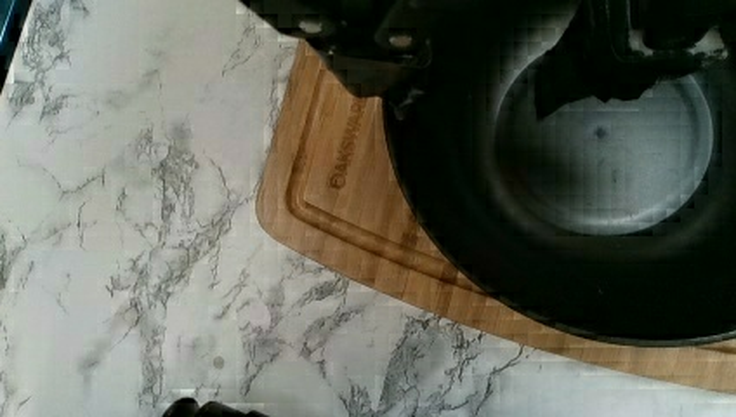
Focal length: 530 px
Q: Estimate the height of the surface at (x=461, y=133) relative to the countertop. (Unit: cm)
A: Its height is 4.1 centimeters.
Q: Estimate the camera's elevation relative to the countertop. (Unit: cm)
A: The camera is at 26.8 centimeters.
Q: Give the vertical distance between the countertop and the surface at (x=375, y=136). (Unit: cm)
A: Its height is 1.9 centimeters.
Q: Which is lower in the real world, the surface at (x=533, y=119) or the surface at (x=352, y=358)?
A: The surface at (x=352, y=358) is lower.
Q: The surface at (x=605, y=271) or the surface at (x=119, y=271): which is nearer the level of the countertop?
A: It's the surface at (x=119, y=271).
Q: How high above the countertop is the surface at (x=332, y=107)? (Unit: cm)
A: Its height is 1.9 centimeters.
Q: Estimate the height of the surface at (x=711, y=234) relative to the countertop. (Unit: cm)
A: It's 3.2 centimeters up.
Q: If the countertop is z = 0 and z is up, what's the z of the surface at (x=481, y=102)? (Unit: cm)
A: Its height is 3.8 centimeters.
